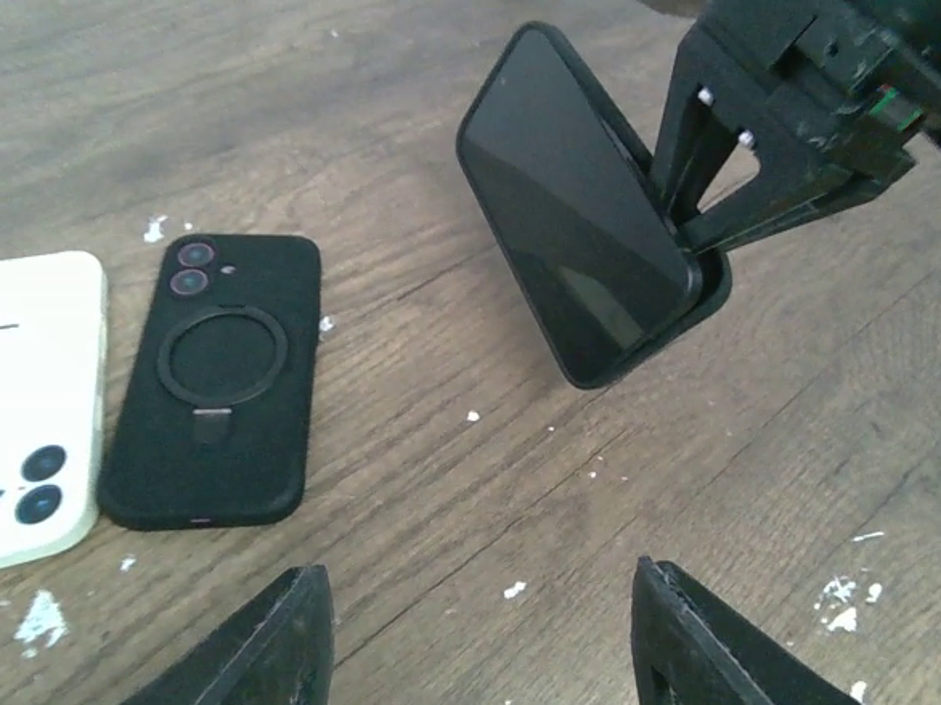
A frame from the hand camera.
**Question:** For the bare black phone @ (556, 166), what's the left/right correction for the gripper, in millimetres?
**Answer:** 30 millimetres right

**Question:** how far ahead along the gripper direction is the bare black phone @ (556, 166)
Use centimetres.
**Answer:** 19.2 centimetres

